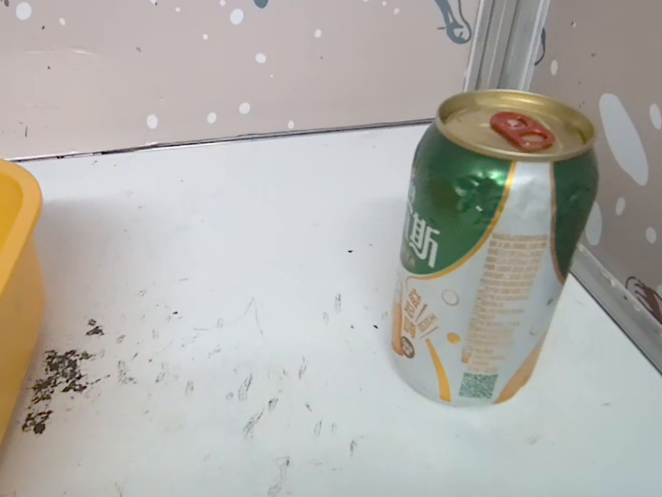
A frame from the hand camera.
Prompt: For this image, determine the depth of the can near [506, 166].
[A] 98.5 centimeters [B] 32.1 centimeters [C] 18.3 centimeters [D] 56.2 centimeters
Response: [C] 18.3 centimeters

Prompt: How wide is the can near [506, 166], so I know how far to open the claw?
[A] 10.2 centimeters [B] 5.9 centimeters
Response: [B] 5.9 centimeters

